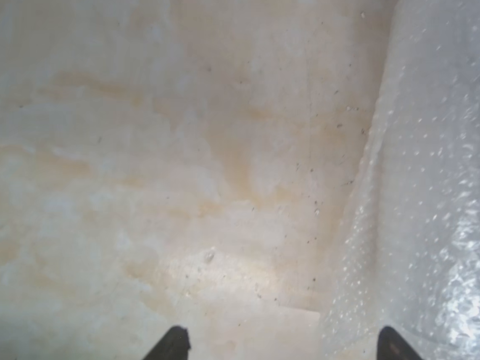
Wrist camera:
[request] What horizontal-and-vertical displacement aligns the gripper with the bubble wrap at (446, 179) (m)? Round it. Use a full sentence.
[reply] The alignment correction needed for the bubble wrap at (446, 179) in the end effector's frame is 0.10 m to the right and 0.01 m up.
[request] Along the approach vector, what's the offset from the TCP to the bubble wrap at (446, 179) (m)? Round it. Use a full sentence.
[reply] The forward offset of the bubble wrap at (446, 179) from the gripper's fingertips along the tool axis is 0.08 m.
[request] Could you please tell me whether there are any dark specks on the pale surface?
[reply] Yes, there are several.
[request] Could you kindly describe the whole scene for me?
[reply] A pale surface with tan, marble-like patches fills most of the view, with small dark specks scattered on it and a soft patch of reflected light near the bottom. Clear, shiny bubble wrap runs along the right side. Two dark gripper tips poke in at the bottom edge.
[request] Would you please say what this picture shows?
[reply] It shows clear bubble wrap lying on a pale, marbled surface, with two dark gripper tips at the bottom edge.
